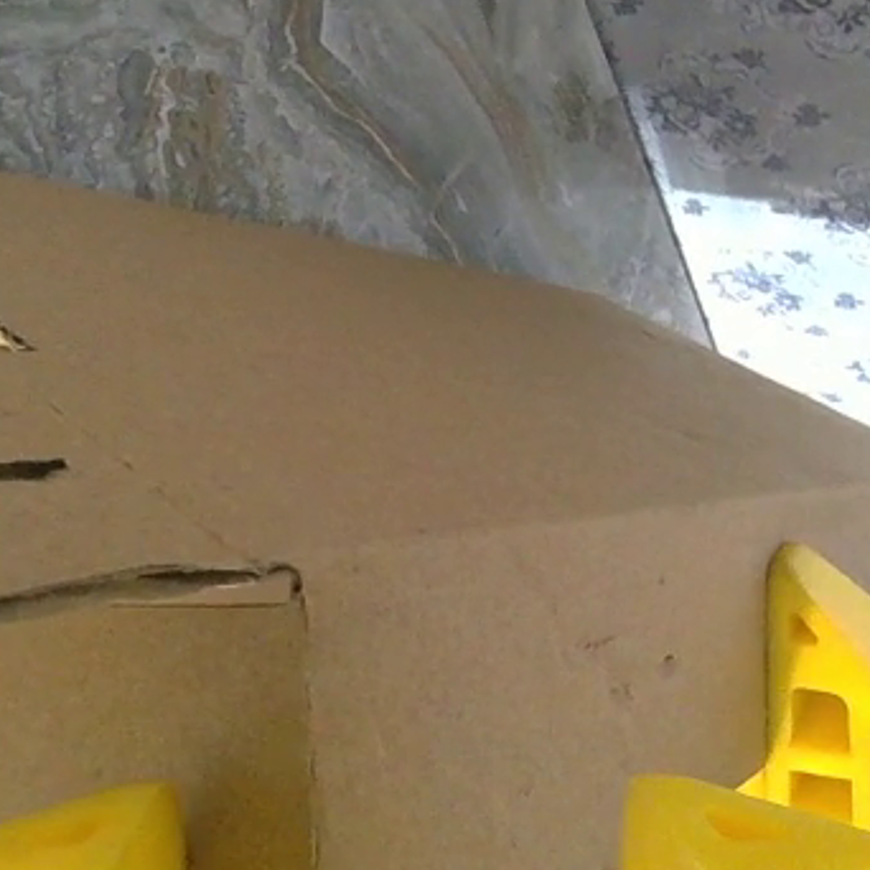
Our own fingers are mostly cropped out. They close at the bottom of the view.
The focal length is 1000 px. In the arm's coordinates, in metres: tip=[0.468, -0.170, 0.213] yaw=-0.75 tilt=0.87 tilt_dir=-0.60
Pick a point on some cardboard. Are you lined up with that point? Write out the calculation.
Cardboard: pixel (372, 548)
Going straight down, the gripper lands at: (375, 818)
Error right in the image ≈ 0.010 m
Error up in the image ≈ 0.022 m
Image right, in the arm's axes = (cos(yaw), sin(yaw)) = (cos(-0.75), sin(-0.75)) = (0.732, -0.682)
Image up, in the arm's axes = (-sin(yaw), cos(yaw)) = (0.682, 0.732)
Move = error right × image right + error up × image up = 0.010 × (0.732, -0.682) + 0.022 × (0.682, 0.732) = (0.022, 0.009) m
New position = tip + move = (0.468, -0.170) + (0.022, 0.009) = (0.490, -0.161) m
Distance to move = √(0.022² + 0.009²) = 0.024 m
Lined up (within 0.02 m)? 0.024 ≥ 0.02, so no
